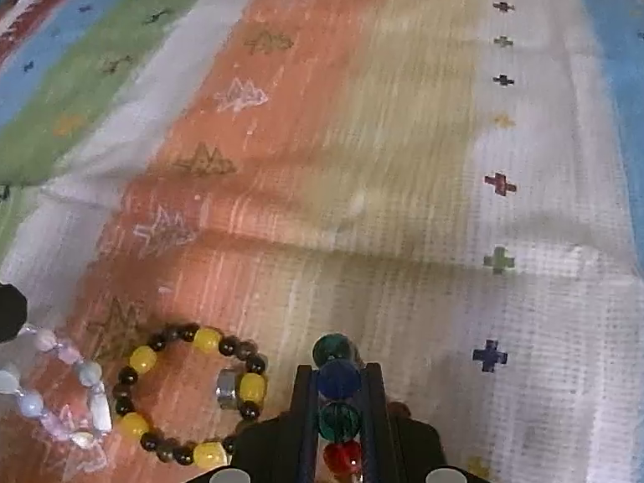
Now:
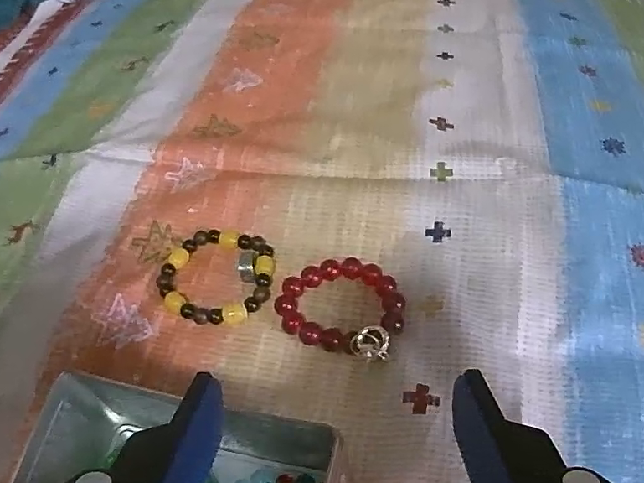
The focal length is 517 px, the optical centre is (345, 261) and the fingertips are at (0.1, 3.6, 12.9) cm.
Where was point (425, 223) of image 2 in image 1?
[473, 340]
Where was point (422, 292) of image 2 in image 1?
[463, 448]
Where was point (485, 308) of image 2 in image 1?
[542, 475]
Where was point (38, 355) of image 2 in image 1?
out of view
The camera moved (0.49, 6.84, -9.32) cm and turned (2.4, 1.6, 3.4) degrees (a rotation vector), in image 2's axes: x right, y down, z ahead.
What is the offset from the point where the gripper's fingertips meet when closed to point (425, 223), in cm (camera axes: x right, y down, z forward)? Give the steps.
Same point in image 1: (473, 340)
Lens distortion: small
Without the rotation = (473, 340) rotated by (-2.4, -1.6, -3.4) degrees = (464, 354)
Parallax in y = 354 − 223 = 131 px
Pixels from centre = 354 − 261 = 93 px
Depth = (focal length × move down − pixels from centre × move ahead) ÷ parallax = (517 × 6.84 − 93 × (-9.32)) ÷ 131 = (3536.28 − (-866.76)) ÷ 131 = 4403.04 ÷ 131 = 33.6 cm
Right of the camera = (x − centre x) × depth ÷ focal length = (425 − 345) × 33.6 ÷ 517 = 5.2 cm
Down from the camera = (y − centre y) × depth ÷ focal length = (223 − 261) × 33.6 ÷ 517 = -2.5 cm
Offset = (right, down, depth) − fingertips = (5.2, -2.5, 33.6) − (0.1, 3.6, 12.9) = (5.1, -6.1, 20.7) cm
Between the fingers? no
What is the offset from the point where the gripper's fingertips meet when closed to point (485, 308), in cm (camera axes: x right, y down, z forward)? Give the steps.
Same point in image 1: (542, 475)
Lens distortion: too large to triangulate
Depth ≈ 29.0 cm
Right of the camera ≈ 8.0 cm
Down from the camera ≈ 2.7 cm
Offset = (right, down, depth) − fingertips = (8.0, 2.7, 29.0) − (0.1, 3.6, 12.9) = (7.9, -0.9, 16.1) cm
Between the fingers? no
